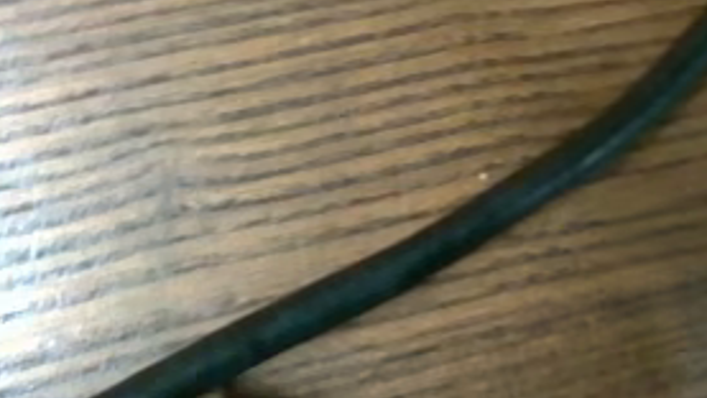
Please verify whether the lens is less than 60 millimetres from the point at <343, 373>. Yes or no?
No
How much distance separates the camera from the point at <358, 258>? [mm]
107 millimetres
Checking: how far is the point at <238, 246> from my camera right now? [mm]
107 millimetres
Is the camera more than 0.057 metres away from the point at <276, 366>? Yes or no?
Yes
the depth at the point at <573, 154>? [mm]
106 millimetres
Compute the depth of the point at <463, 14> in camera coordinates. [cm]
10.7 centimetres
